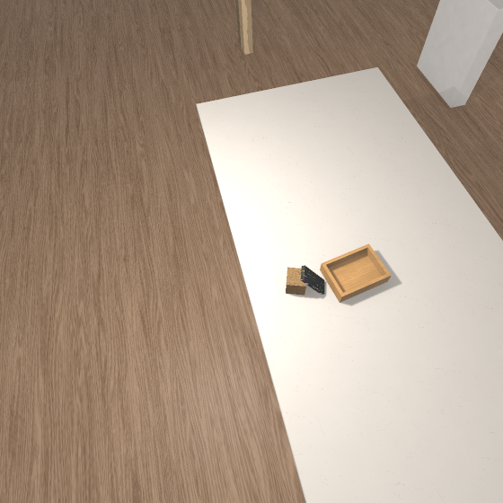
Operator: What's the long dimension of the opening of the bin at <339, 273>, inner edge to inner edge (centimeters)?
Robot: 13.4
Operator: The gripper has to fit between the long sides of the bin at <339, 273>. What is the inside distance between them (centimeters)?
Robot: 9.2
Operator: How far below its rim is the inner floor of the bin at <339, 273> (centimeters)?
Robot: 3.0
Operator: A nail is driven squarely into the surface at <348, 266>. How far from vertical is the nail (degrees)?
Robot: 1
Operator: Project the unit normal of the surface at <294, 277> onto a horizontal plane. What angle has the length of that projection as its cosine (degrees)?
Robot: 90
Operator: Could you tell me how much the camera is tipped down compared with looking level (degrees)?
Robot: 59
